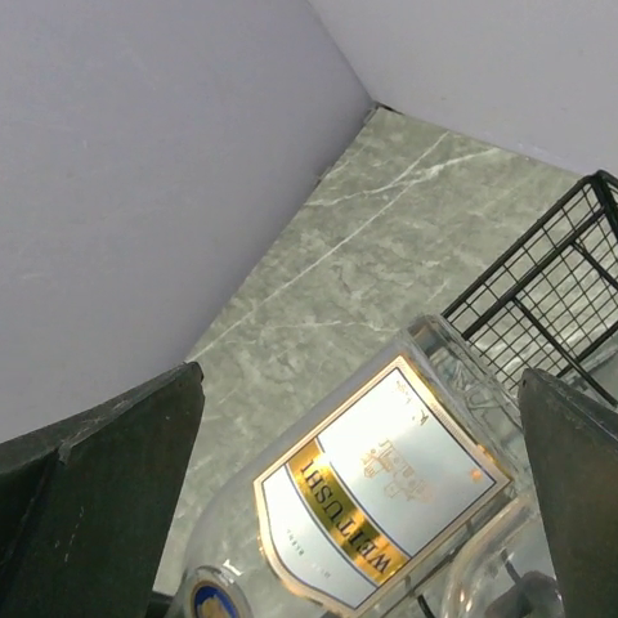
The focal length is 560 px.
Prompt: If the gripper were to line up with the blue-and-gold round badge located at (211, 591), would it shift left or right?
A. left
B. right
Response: A. left

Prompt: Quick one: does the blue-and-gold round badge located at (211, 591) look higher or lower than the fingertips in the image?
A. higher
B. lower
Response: B. lower

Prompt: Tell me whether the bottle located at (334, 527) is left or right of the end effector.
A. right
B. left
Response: B. left

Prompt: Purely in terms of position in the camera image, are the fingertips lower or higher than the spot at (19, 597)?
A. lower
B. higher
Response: B. higher

